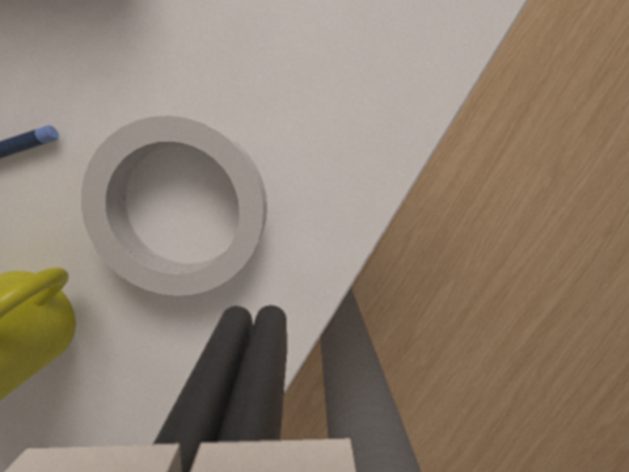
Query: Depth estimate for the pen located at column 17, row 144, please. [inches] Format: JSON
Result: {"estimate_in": 8.3}
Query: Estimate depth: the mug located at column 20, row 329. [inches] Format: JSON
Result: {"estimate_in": 7.8}
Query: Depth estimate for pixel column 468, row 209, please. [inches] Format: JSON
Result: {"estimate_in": 36.1}
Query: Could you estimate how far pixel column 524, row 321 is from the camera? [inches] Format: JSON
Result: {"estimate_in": 38.5}
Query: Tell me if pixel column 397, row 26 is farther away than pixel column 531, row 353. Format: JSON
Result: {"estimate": false}
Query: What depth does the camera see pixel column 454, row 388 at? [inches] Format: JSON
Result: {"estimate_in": 39.8}
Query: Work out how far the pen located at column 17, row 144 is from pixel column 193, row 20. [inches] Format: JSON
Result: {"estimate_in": 5.0}
